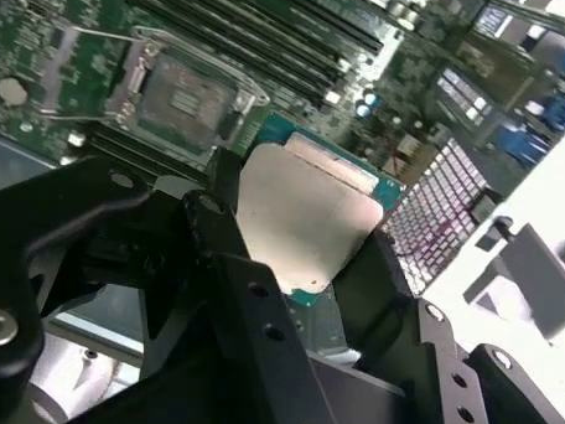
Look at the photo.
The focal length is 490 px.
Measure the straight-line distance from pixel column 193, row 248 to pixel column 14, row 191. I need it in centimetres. Around 3.5cm
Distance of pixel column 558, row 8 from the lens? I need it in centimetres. Around 32.6cm
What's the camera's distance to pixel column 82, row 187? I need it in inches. Around 3.9in
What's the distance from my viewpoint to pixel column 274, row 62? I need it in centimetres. Around 34.1cm
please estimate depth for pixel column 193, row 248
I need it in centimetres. Around 9.9cm
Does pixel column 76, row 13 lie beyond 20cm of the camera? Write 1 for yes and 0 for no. 1
